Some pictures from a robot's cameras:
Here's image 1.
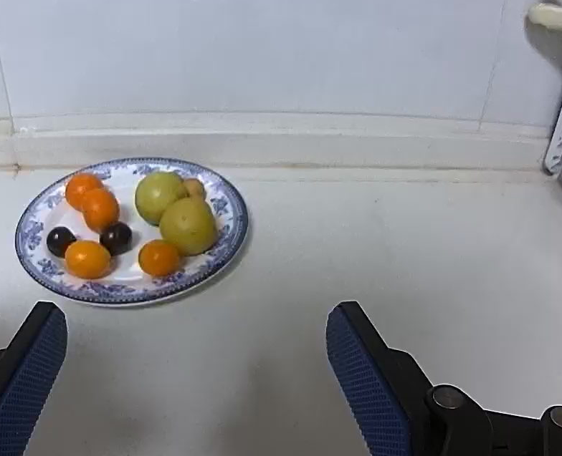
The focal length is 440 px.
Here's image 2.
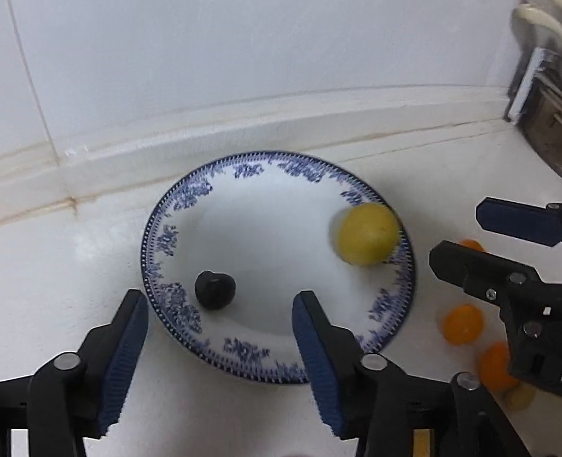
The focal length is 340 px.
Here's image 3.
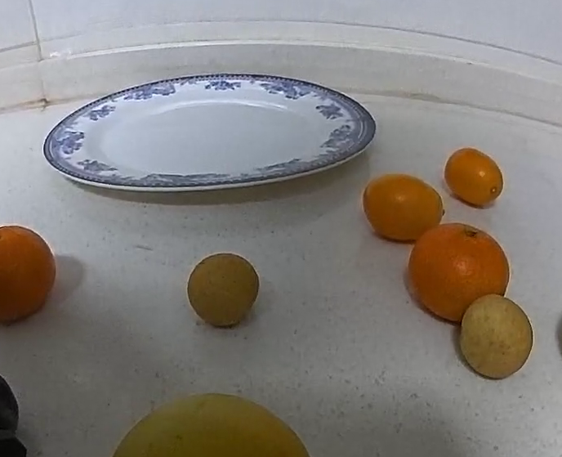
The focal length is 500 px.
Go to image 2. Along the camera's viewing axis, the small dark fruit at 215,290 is 21.8 cm out.
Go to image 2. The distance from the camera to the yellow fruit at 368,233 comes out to 24.0 cm.
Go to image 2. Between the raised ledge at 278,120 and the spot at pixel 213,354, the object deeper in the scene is the raised ledge at 278,120.
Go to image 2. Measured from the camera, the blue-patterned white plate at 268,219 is 28.8 cm away.
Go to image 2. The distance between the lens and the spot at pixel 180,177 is 31.1 cm.
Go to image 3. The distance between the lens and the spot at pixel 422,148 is 34.4 cm.
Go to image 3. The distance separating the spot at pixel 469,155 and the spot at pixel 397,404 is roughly 16.9 cm.
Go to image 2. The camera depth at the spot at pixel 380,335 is 22.0 cm.
